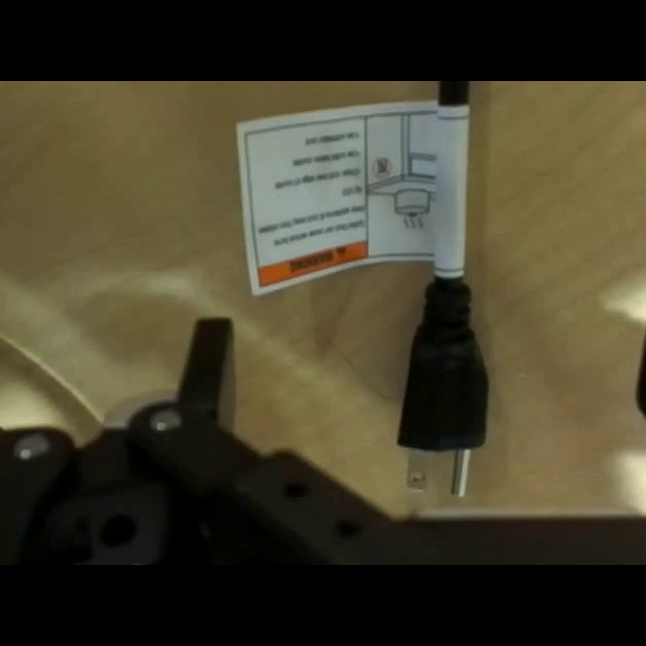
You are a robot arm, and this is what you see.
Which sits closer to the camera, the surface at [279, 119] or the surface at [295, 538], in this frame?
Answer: surface at [295, 538]
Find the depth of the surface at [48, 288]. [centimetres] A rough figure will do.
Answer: 23
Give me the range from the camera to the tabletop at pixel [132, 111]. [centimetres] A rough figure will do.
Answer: 21
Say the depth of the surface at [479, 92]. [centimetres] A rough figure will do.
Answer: 20
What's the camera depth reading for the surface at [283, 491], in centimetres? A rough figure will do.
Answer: 9
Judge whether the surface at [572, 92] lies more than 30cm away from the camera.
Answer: no
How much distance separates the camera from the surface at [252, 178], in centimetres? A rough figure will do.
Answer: 19
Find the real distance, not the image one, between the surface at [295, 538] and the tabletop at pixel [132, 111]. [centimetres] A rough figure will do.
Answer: 16
